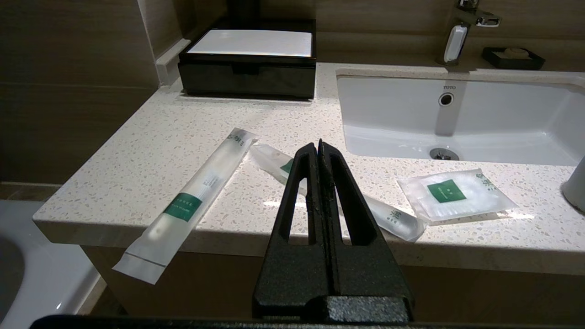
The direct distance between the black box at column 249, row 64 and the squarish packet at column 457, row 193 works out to thirty-three centimetres.
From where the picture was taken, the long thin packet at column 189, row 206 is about twenty-nine centimetres away.
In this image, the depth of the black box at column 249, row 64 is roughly forty-five centimetres.
